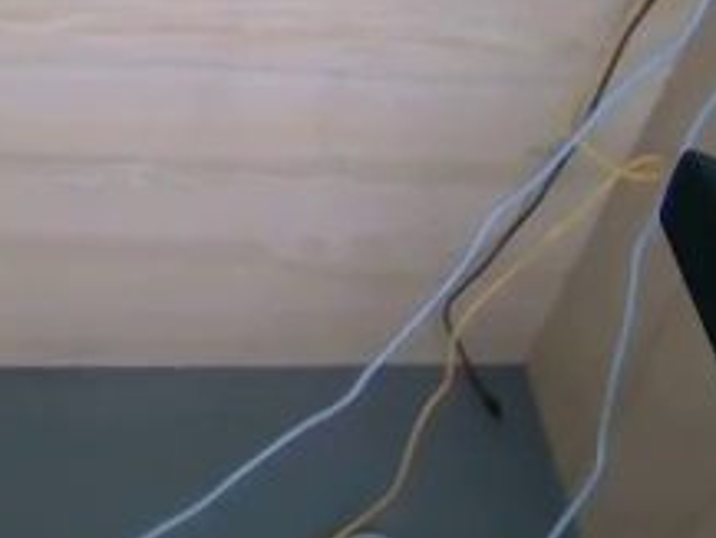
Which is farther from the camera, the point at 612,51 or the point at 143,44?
the point at 612,51

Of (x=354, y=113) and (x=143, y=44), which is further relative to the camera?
(x=354, y=113)

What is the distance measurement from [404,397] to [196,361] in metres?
0.22

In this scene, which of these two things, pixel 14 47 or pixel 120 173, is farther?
pixel 120 173

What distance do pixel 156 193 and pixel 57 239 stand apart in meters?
0.11

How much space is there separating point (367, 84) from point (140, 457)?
440mm

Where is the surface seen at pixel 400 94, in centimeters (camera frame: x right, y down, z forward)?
(3.1, -14.6, 97.1)

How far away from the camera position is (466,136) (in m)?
1.02

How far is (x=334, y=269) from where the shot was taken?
112.1 cm

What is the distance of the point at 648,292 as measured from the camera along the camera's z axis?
3.476 ft

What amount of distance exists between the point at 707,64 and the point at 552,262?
27.1 cm

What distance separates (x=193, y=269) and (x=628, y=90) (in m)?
0.42

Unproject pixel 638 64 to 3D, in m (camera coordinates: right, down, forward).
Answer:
(0.229, -0.171, 0.995)

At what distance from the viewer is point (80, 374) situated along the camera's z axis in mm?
1148

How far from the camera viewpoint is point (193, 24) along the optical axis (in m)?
0.87

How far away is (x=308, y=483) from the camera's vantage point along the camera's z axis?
44.60 inches

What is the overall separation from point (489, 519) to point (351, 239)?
31.5 cm

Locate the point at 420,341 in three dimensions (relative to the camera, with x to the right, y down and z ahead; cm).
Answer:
(5.8, 8.0, 121.9)

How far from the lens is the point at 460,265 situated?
3.783 feet

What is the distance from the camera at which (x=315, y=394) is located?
47.05 inches

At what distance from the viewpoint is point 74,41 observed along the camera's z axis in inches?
33.80
